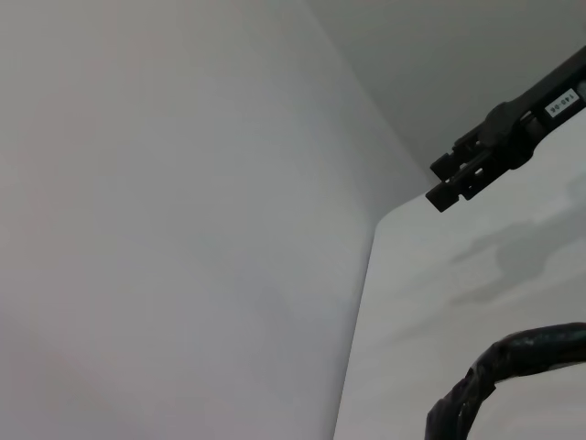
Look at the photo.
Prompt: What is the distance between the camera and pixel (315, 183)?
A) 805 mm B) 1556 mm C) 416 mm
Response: A

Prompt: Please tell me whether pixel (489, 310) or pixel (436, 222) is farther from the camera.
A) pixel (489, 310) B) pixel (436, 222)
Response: B

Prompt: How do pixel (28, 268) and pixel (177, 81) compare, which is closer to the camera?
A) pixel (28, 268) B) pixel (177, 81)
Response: A

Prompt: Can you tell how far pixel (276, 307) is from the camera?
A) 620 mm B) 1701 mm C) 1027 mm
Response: A

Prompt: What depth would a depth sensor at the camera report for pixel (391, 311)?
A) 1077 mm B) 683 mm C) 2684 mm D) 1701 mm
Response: B

